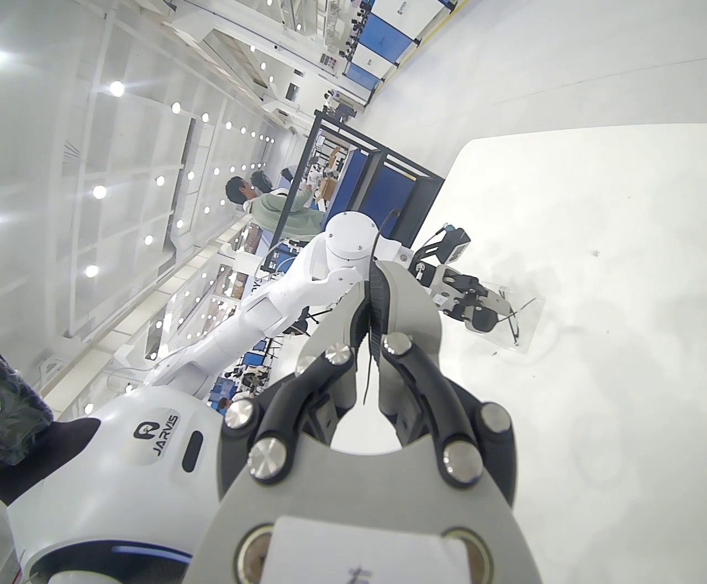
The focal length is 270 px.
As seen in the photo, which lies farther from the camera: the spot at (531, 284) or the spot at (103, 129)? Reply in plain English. I'd go with the spot at (103, 129).
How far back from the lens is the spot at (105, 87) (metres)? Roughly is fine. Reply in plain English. 2.9 meters, roughly.
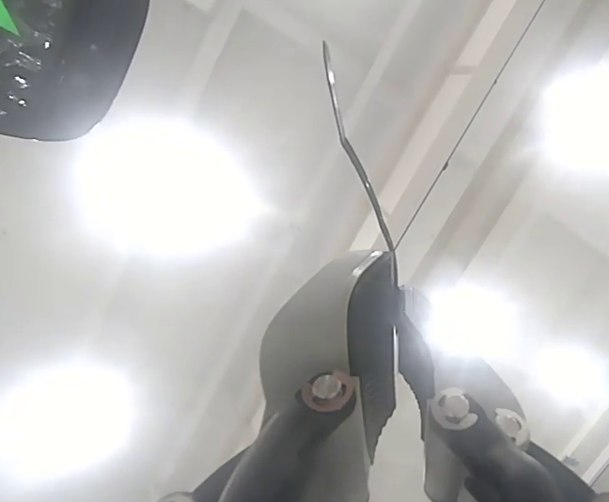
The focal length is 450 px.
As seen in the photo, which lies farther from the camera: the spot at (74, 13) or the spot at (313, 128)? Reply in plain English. I'd go with the spot at (313, 128).
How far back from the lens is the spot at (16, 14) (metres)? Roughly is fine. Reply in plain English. 0.3 meters, roughly.
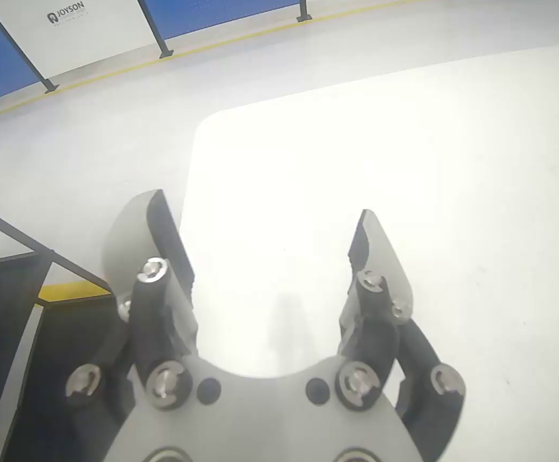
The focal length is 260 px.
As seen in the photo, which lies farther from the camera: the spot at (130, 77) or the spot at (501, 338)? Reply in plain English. I'd go with the spot at (130, 77).
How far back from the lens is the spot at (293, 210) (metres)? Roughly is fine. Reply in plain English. 0.3 meters, roughly.
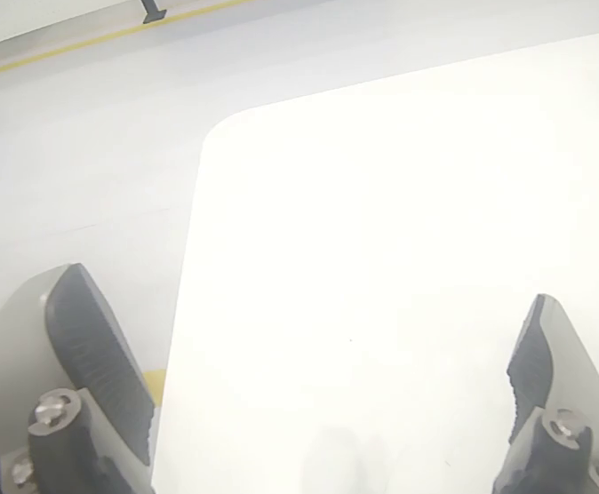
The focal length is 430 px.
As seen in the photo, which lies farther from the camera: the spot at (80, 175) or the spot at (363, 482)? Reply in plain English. I'd go with the spot at (80, 175).
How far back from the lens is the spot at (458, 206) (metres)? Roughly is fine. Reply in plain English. 0.3 meters, roughly.
